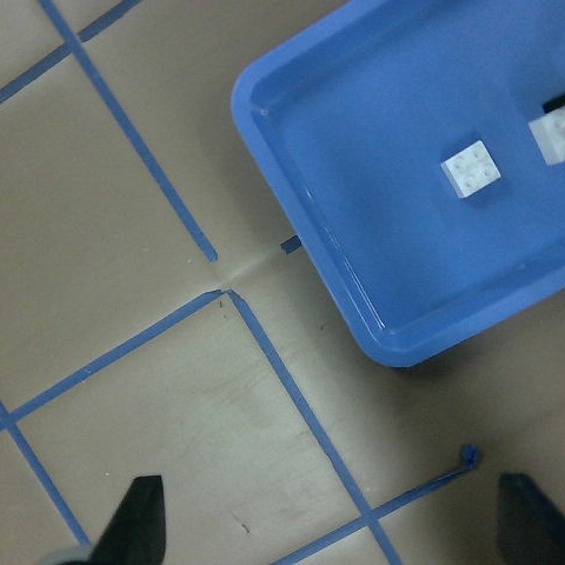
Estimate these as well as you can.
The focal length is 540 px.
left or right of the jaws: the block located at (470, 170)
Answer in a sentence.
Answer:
Relative to my fingers, the block located at (470, 170) is on my right.
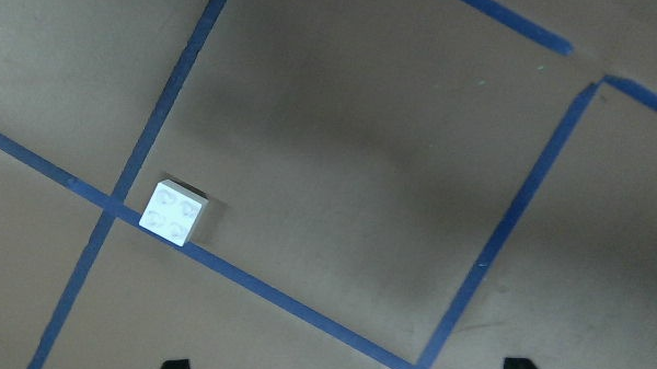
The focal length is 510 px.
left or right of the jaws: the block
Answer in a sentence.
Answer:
Relative to my fingers, the block is on my left.
